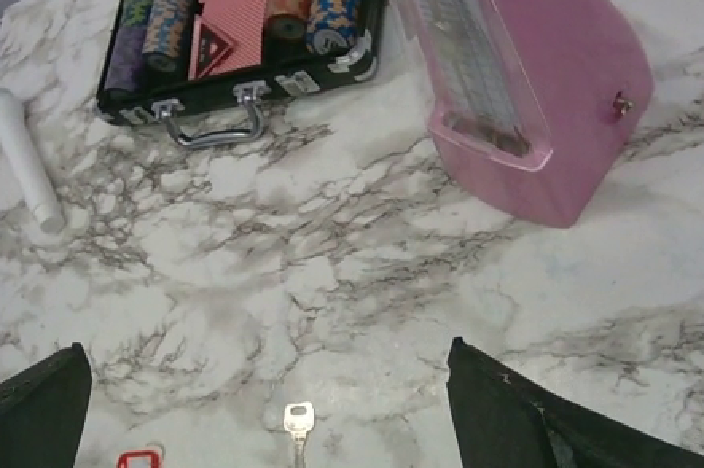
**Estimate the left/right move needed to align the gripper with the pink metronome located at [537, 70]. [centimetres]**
right: 11.9

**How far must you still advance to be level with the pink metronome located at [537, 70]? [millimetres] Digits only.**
175

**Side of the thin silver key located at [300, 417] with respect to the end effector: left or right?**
right

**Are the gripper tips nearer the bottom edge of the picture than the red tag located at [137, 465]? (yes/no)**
no

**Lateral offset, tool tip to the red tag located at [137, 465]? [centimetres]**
left: 12.0

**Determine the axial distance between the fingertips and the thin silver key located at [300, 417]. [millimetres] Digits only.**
129

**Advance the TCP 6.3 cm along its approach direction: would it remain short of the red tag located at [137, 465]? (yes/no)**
yes

